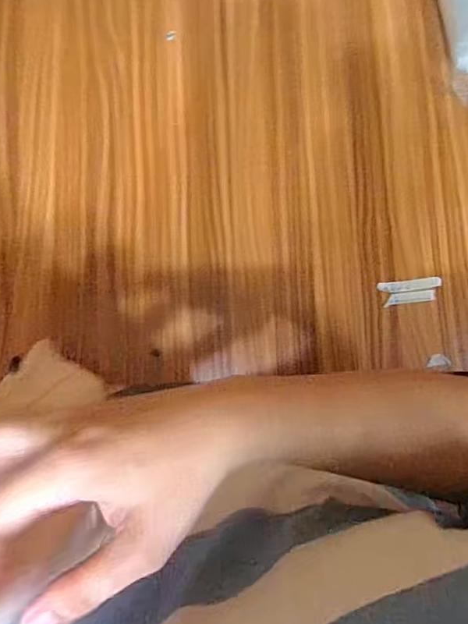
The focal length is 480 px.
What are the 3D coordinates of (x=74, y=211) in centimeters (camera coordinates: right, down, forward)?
(-19.8, -12.7, 60.4)

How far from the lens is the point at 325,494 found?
0.360 meters

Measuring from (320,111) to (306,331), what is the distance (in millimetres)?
280

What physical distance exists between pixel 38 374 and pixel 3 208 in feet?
0.744

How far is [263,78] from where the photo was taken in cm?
59.0

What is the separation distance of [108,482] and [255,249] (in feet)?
1.229

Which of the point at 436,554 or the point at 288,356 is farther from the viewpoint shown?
the point at 288,356

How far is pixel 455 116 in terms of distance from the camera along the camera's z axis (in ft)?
1.873

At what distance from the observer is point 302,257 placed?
0.581 meters

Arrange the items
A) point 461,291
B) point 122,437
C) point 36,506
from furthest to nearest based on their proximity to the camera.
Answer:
point 461,291 → point 122,437 → point 36,506

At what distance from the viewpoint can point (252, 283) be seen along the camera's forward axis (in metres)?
0.583

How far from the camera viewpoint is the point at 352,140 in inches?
22.92

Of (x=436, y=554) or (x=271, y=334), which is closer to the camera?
(x=436, y=554)

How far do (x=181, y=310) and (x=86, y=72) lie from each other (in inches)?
13.19

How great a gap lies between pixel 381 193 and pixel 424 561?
439 mm

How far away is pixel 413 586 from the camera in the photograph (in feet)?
0.752

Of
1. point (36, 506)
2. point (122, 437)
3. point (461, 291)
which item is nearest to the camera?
point (36, 506)

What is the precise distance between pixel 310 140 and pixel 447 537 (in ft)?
1.532

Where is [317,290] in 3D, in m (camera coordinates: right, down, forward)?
(0.102, -0.028, 0.579)

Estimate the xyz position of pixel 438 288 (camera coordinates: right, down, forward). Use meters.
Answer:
(0.249, -0.029, 0.569)

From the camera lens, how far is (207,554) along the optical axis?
0.320m

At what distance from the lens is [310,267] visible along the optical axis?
58.0 cm

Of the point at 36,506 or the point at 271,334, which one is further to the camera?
the point at 271,334
